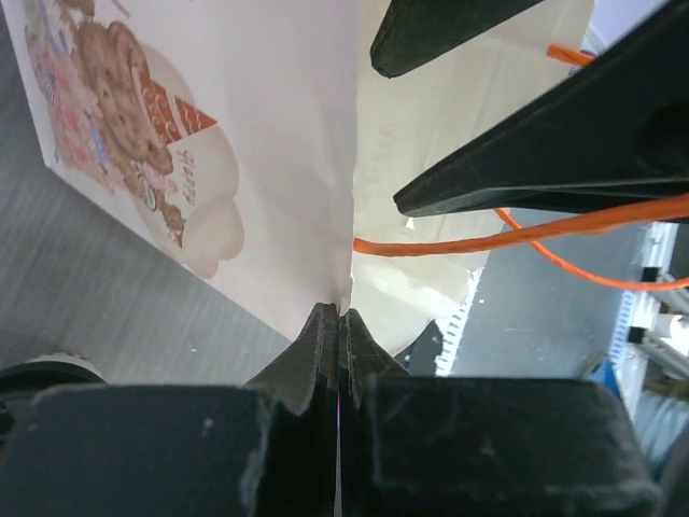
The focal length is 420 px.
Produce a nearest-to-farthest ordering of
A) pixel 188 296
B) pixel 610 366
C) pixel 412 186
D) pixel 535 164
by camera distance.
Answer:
pixel 535 164, pixel 412 186, pixel 188 296, pixel 610 366

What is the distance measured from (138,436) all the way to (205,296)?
0.37m

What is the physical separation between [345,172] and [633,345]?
31.90 inches

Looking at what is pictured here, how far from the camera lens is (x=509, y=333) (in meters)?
0.58

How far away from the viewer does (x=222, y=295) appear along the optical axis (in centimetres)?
38.9

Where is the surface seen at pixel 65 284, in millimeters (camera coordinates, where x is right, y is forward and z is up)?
(-219, 327, -19)

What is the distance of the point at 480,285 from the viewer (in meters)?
0.55

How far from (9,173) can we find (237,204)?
0.26 metres

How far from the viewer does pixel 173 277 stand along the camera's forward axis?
36.7cm

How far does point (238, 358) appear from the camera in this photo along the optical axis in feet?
1.30

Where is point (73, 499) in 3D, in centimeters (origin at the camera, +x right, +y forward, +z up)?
(-1.9, 2.9, -1.7)

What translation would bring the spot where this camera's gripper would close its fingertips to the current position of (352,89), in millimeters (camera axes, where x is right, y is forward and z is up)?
(5, -49, 59)

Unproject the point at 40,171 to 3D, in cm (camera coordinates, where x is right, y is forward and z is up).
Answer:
(-23.3, 31.9, 6.8)

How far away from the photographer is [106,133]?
19.3cm

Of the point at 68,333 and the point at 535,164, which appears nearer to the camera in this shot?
the point at 535,164

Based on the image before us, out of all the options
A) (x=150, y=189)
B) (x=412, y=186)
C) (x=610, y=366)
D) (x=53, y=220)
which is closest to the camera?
(x=412, y=186)

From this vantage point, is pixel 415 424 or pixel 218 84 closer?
pixel 415 424

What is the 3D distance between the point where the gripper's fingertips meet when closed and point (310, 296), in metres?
0.01

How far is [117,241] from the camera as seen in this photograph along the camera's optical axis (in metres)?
0.34

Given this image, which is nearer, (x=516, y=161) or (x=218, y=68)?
(x=516, y=161)

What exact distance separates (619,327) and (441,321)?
1.338 ft

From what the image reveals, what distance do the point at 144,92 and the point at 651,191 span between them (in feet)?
0.52

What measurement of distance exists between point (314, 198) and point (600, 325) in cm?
72.0

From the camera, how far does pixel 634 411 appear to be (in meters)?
0.75

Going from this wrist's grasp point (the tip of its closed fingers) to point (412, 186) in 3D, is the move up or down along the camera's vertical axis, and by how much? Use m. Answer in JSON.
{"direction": "up", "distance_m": 0.037}

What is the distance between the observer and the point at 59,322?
1.068ft

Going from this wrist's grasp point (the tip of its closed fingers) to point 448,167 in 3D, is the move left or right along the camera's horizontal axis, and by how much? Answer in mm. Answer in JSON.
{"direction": "right", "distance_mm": 26}
